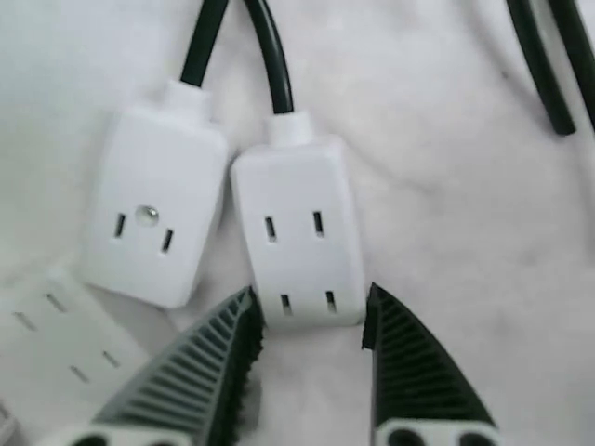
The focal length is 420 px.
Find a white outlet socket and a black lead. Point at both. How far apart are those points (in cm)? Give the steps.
White outlet socket: pixel (297, 233), depth ≈ 10.8 cm
Black lead: pixel (269, 66), depth ≈ 9.9 cm
Offset across the image ≈ 4.0 cm
Depth offset = 10.8 - 9.9 = 0.9 cm
Distance = √(offset across the image² + depth offset²) = √(4.0² + 0.9²) = 4.1 cm
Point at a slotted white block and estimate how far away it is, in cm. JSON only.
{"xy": [55, 344], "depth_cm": 12.2}
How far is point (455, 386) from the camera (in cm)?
8.7
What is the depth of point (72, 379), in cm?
12.7
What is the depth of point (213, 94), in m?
0.11
